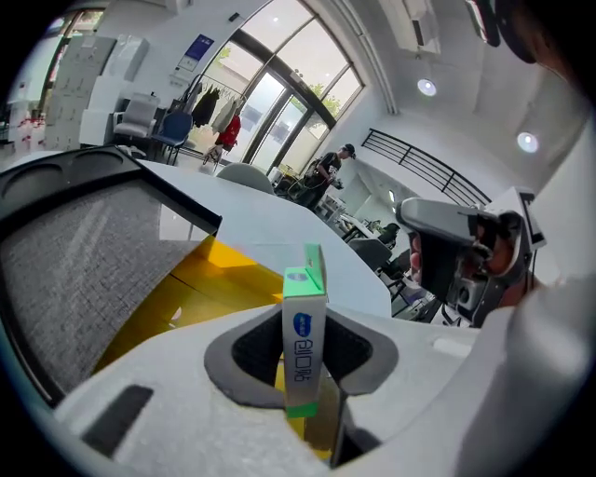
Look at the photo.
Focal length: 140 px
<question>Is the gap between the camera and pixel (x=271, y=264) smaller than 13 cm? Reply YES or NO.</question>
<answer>NO</answer>
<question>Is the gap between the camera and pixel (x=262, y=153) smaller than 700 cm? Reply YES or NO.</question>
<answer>YES</answer>
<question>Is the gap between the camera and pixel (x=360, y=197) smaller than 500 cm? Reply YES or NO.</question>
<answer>NO</answer>
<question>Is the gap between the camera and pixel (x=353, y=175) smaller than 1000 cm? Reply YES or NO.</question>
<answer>YES</answer>
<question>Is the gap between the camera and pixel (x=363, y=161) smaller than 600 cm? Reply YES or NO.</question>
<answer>YES</answer>
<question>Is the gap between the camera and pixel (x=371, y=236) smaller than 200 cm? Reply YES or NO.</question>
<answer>YES</answer>
